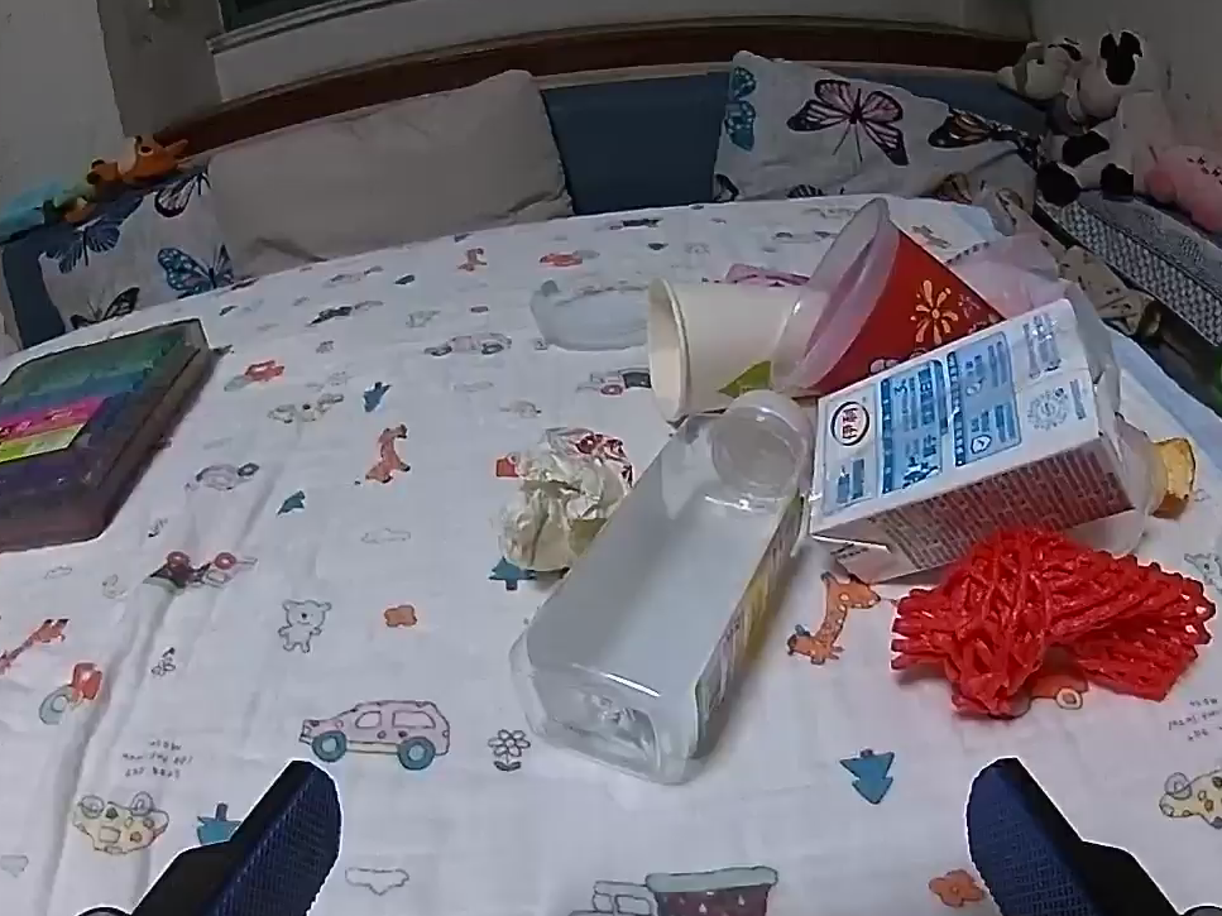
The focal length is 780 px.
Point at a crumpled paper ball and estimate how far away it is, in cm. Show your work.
Position in the image: (552, 498)
Edge pixels: (510, 561), (602, 436)
Apparent span = sqrt((602 - 510)^2 + (561 - 436)^2) = 155 px
Physical span ≈ 5.8 cm
Distance from the camera = focal length * physical span / apparent span = 780 * 5.8 / 155 = 29.2 cm
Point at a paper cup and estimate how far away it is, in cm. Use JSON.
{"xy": [713, 340], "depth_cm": 33.5}
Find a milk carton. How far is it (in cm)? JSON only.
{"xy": [966, 446], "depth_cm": 23.0}
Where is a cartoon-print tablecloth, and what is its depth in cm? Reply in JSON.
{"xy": [446, 600], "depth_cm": 29.3}
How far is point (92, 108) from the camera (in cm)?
113.2
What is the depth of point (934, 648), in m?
0.223
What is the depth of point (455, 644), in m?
0.275
